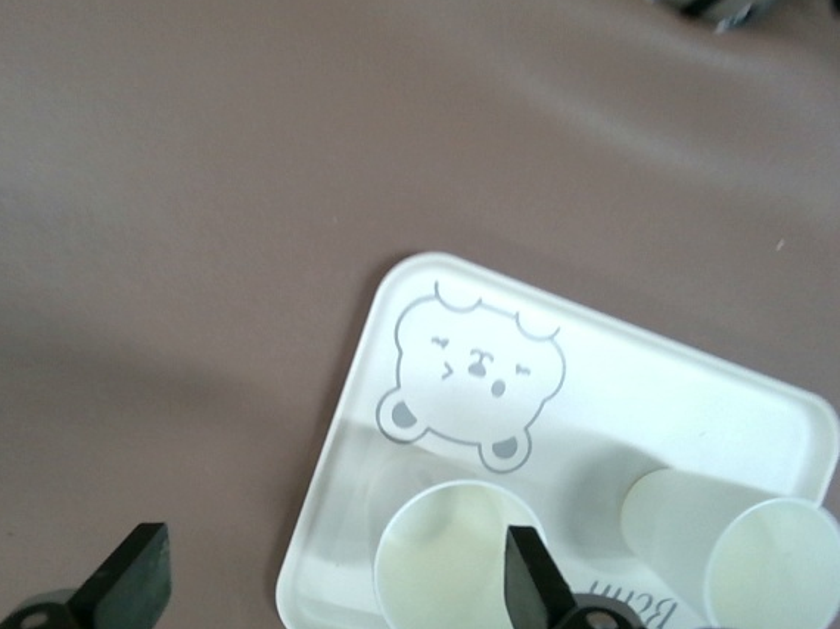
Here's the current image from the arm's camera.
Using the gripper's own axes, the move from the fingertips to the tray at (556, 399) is 11.5 centimetres to the right, 1.4 centimetres up and 16.4 centimetres forward.
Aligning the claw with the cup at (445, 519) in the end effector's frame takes 5.0 centimetres to the right and 5.0 centimetres down.
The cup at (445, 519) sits 31.5 centimetres from the camera.
